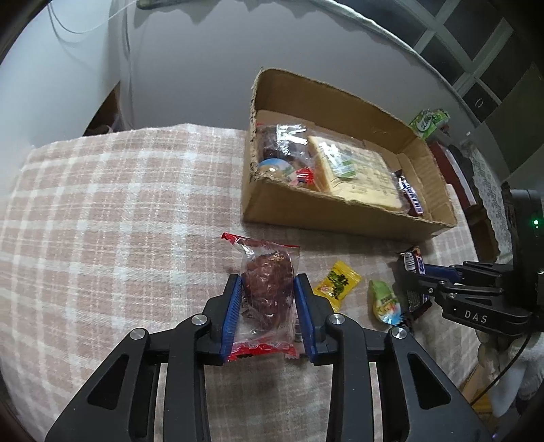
* **estimated depth of the meat packet located at (267, 289):** 11.2 cm
* **the spot at pixel (317, 315) z-depth:** 8.2 cm
* **shallower of the spot at pixel (174, 57) and the spot at pixel (282, 109):** the spot at pixel (282, 109)
* **line length the spot at pixel (194, 115) to the spot at pixel (282, 109):** 50.9 cm
* **range offset the spot at pixel (194, 115) behind the spot at pixel (263, 351):** 49.5 cm
* **farther item, the spot at pixel (196, 111) vs the spot at pixel (238, 284):** the spot at pixel (196, 111)
* **line length the spot at pixel (317, 315) to the meat packet located at (267, 289):** 3.7 cm
